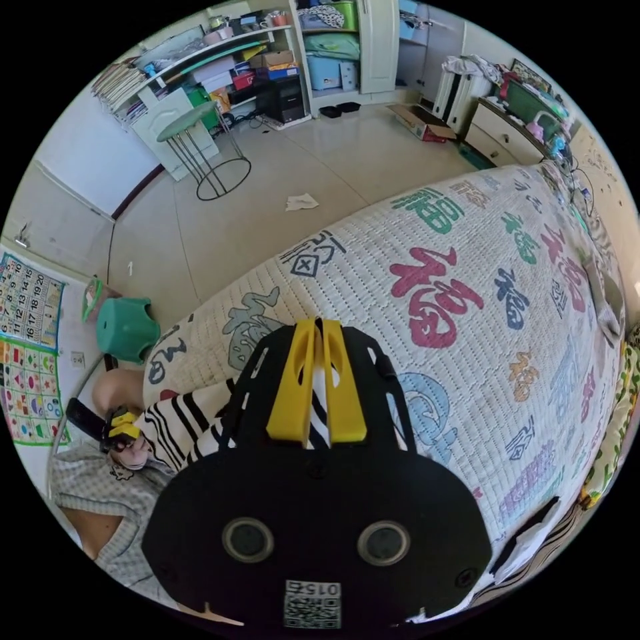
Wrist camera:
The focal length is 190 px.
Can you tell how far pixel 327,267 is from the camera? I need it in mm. 230 mm.
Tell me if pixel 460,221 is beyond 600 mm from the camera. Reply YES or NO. NO.
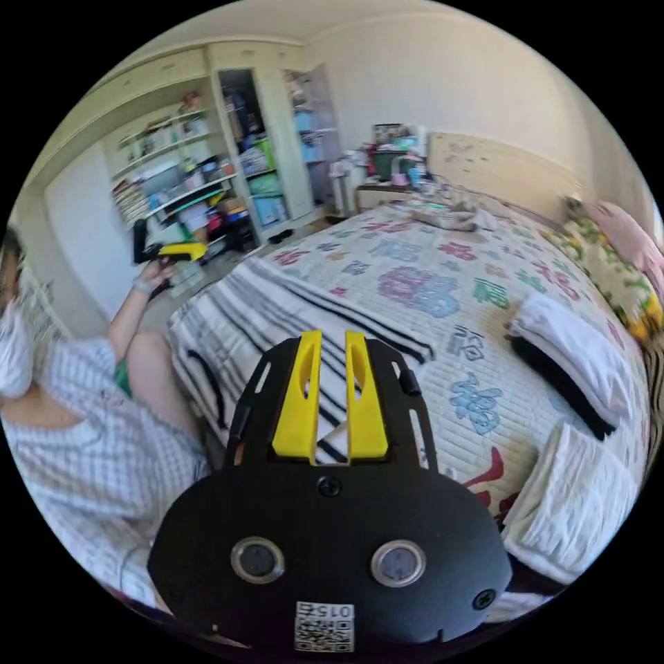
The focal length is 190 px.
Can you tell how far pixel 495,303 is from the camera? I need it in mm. 402 mm.
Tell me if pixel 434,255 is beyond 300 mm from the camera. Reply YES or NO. YES.
